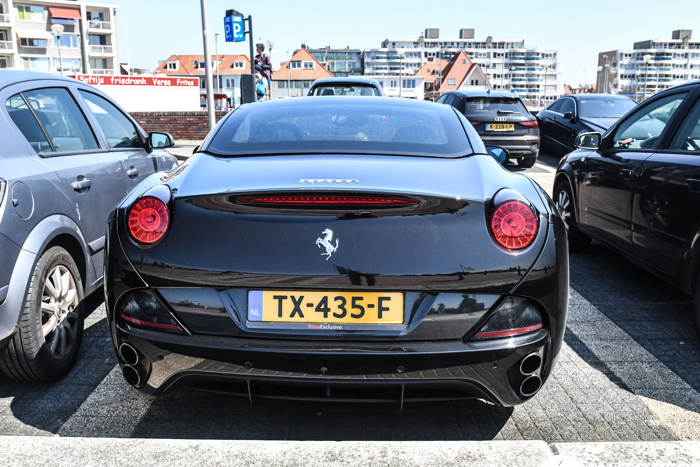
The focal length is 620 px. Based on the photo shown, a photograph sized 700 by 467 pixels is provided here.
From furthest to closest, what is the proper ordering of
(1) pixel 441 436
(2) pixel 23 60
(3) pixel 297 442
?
(2) pixel 23 60 → (1) pixel 441 436 → (3) pixel 297 442

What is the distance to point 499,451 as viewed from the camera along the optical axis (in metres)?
2.16

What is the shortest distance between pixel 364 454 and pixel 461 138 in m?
1.66

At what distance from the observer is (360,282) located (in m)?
2.18

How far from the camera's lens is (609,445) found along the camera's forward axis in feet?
7.25

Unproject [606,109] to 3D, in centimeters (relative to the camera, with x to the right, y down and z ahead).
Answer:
(573, -277, 1396)

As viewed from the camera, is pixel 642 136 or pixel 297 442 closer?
pixel 297 442

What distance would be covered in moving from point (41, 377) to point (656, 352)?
11.1 ft

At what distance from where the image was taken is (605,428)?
270 centimetres

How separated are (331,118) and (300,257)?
51.2 inches

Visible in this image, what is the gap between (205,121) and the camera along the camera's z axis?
62.7 ft

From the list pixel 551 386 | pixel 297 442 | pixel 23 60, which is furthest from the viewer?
pixel 23 60

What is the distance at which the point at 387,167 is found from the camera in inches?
101

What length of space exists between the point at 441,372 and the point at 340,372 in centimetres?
36

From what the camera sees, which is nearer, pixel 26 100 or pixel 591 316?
pixel 26 100

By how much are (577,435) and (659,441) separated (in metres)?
0.41

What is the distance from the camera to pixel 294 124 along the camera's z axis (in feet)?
10.5

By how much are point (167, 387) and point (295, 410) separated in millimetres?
690

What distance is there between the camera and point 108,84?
24313mm

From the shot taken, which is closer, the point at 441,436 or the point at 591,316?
the point at 441,436

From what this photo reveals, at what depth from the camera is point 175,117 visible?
753 inches

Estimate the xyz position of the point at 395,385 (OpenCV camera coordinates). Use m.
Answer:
(0.17, 0.55, 2.24)

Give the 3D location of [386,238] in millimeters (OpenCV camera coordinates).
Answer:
(131, 19, 2214)
